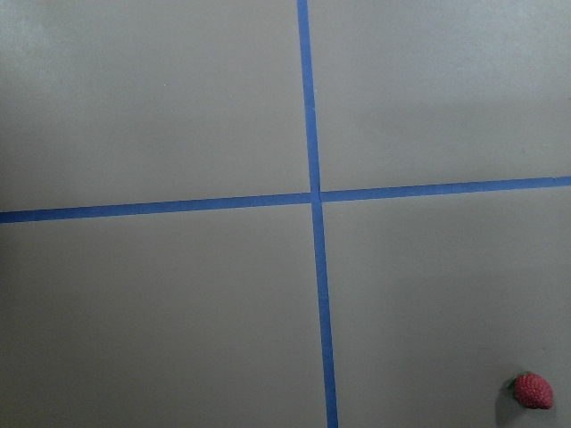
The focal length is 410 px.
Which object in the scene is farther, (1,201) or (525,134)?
(525,134)

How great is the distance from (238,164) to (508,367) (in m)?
0.318

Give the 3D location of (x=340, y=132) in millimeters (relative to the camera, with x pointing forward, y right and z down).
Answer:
(395, 52, -80)

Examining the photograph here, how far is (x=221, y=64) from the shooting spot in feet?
1.289

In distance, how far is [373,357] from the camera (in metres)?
0.386

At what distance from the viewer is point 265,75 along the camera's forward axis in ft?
1.294

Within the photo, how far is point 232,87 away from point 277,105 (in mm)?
46

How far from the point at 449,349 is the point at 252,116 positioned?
0.943 ft

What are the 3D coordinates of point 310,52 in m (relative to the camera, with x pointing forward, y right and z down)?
(0.397, 0.023, -0.157)

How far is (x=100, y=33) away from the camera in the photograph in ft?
1.278

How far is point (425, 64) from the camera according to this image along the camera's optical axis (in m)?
0.402

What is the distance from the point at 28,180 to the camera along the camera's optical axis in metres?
0.380

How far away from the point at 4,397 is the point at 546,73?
23.37 inches

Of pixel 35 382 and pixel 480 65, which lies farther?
pixel 480 65

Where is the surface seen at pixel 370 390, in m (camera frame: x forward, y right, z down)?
(0.384, 0.078, 0.161)

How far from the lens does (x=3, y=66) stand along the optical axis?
0.384 meters

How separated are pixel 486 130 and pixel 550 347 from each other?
216 millimetres

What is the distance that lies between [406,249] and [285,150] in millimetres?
147

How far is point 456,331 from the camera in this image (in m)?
0.390

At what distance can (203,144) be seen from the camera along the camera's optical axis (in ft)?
1.275
